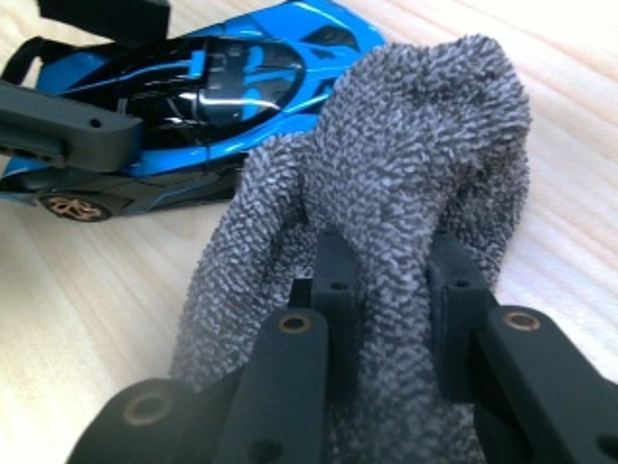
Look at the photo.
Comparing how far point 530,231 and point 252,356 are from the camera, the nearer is point 252,356.
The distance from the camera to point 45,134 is 12.2 cm.
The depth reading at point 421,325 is 7.2 cm.
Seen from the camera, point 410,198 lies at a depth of 7.6 cm.
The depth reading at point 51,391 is 14.7 cm.
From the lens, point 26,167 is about 14.9 cm away.
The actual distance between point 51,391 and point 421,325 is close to 13.4 cm.
